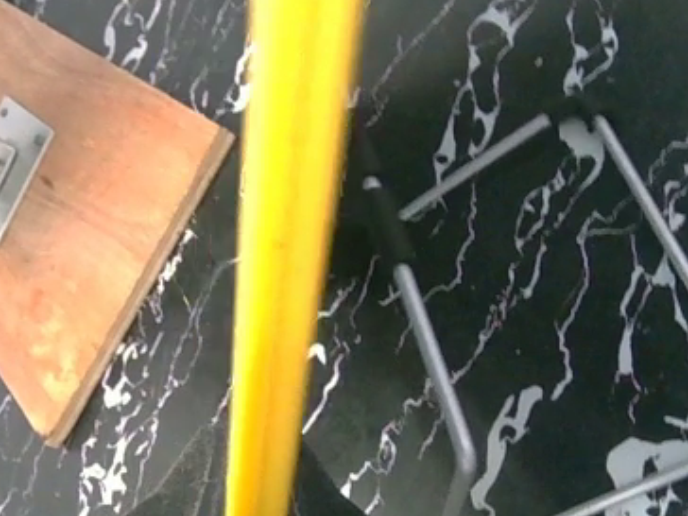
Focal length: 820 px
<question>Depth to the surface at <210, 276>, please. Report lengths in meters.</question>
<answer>0.456 m</answer>
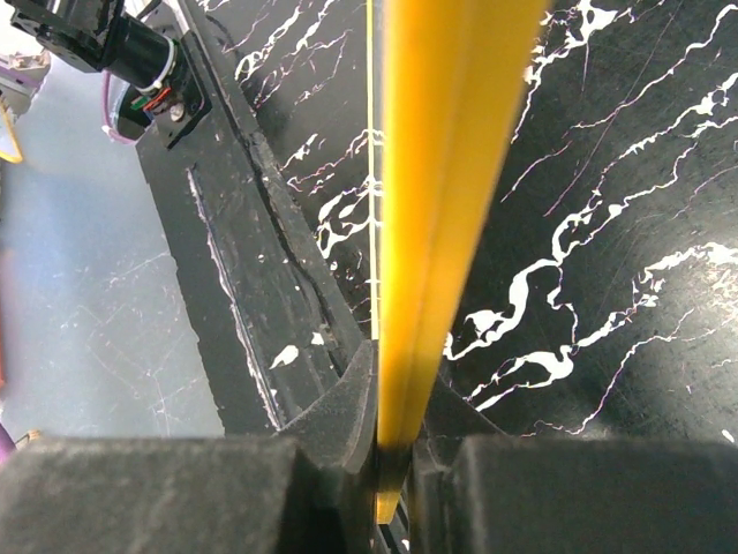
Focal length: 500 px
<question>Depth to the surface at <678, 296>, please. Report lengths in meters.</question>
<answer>0.241 m</answer>
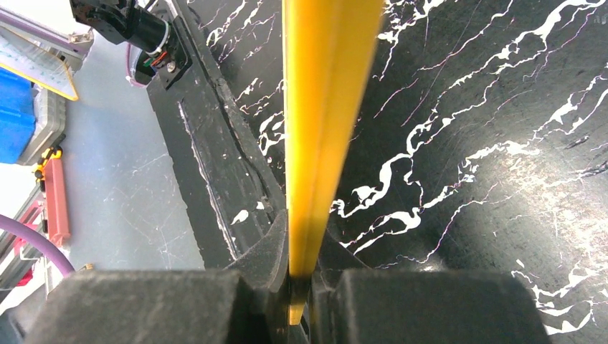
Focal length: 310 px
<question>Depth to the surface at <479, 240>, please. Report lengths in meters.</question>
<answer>0.242 m</answer>
